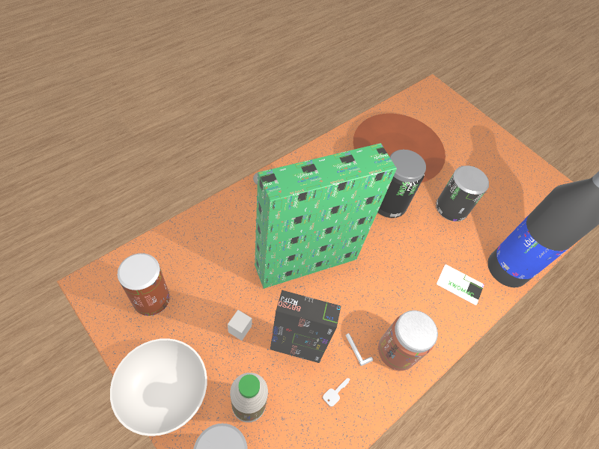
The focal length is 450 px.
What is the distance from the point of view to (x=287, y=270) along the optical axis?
832mm

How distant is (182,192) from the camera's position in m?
1.760

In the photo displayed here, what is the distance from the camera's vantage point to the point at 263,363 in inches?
30.95

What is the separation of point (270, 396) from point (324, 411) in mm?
94

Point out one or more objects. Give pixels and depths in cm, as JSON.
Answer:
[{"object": "bowl", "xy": [158, 387], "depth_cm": 74.4}, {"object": "card", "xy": [460, 284], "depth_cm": 90.8}, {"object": "box", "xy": [317, 212], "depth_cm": 69.1}, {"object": "jar", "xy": [407, 340], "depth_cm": 71.1}]

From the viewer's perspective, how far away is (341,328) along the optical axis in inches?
32.83

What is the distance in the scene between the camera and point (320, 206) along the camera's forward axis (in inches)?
26.69

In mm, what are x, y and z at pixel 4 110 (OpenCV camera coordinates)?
(-1245, -481, 1893)

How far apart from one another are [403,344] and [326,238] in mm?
215

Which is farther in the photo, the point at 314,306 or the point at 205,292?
the point at 205,292

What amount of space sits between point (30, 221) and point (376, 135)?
1.293 metres

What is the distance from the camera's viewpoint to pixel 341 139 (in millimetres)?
1090

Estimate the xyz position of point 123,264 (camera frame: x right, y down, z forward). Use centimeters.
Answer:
(-28.4, 6.5, 72.8)

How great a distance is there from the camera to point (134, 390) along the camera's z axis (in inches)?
28.86

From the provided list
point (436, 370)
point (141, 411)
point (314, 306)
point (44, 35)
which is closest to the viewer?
point (314, 306)

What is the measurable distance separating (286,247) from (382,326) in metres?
0.254

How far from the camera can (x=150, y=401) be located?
2.400 feet

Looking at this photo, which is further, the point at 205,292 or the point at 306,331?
the point at 205,292
